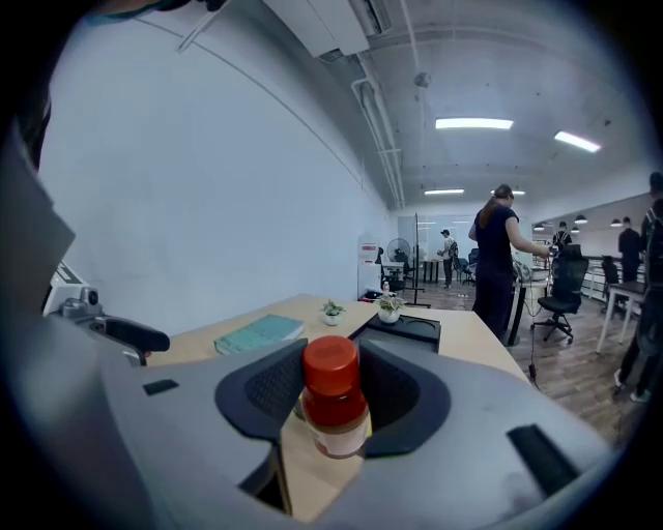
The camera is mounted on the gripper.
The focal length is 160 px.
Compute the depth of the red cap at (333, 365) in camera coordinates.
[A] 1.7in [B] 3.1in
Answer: B
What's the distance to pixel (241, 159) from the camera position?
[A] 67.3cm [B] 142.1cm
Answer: A
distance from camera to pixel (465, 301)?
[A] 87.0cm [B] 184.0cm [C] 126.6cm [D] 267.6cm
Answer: D
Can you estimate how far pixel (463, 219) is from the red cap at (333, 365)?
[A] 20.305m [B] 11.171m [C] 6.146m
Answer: C
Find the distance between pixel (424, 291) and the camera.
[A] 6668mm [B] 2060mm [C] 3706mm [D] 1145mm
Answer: C
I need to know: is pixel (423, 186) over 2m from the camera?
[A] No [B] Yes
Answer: B
